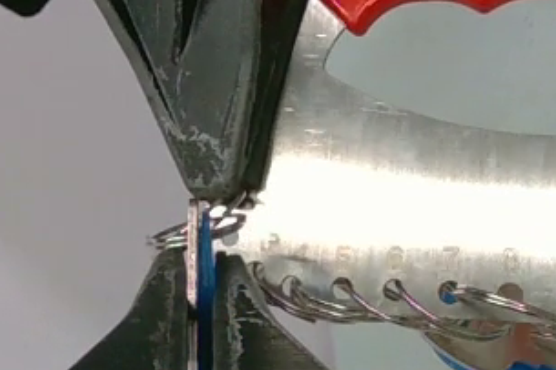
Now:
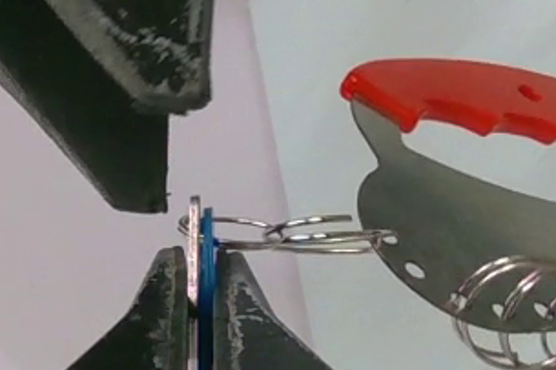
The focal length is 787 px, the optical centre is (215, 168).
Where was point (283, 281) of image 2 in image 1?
hidden
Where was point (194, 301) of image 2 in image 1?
on the gripper
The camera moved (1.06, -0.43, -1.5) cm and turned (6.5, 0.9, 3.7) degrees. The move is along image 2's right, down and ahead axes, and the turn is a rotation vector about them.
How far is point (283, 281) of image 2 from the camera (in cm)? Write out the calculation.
In image 1: hidden, so can't triangulate
Estimated depth ≈ 84.1 cm
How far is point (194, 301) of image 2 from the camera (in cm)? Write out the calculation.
In image 1: it moves with the camera, so can't triangulate
Estimated depth ≈ 11.7 cm
